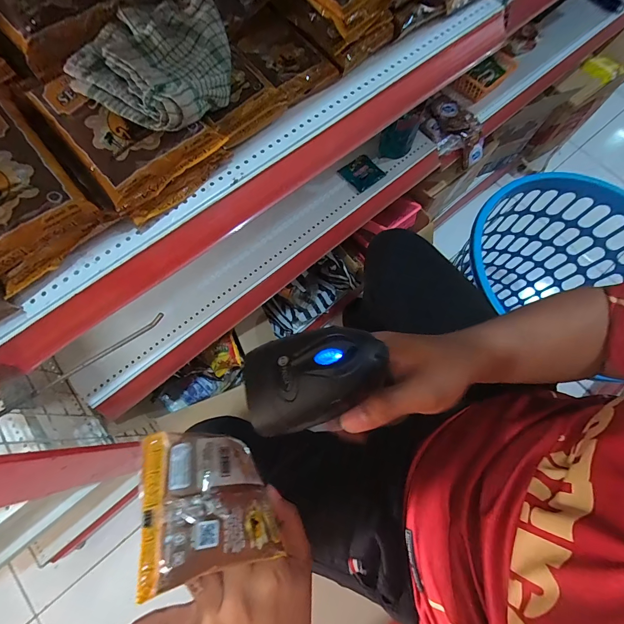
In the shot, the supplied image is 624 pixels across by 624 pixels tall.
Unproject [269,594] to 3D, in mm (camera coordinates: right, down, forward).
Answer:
(-31, 209, 247)

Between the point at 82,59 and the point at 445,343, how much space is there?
44.7 centimetres

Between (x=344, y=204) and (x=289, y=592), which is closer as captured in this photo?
(x=289, y=592)

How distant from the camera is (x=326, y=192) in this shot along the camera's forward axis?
28.38 inches

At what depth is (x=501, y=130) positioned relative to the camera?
955 millimetres

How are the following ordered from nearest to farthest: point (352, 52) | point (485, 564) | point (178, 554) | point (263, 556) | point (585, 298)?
point (178, 554)
point (263, 556)
point (485, 564)
point (585, 298)
point (352, 52)

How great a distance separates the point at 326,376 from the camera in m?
0.205

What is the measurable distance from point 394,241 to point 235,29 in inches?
17.11

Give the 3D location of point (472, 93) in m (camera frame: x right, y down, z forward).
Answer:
(0.406, -0.551, 0.834)

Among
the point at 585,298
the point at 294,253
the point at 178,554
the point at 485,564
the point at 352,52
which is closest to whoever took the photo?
the point at 178,554

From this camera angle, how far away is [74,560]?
95.7cm

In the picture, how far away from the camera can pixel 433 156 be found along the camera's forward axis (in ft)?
2.542

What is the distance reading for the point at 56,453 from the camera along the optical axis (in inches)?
17.40

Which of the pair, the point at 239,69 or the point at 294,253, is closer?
the point at 239,69

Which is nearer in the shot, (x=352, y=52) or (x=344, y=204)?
(x=352, y=52)

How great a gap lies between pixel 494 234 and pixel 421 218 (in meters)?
0.196

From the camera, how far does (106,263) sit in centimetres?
36.3

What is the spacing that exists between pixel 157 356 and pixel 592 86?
141.6 cm

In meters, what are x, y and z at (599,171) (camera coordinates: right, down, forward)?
(1.696, -0.831, 1.940)

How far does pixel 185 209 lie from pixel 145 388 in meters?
0.400

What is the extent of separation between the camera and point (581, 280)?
861 millimetres

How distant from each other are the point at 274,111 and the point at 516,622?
1.787 ft

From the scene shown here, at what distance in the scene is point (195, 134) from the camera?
35.5 centimetres
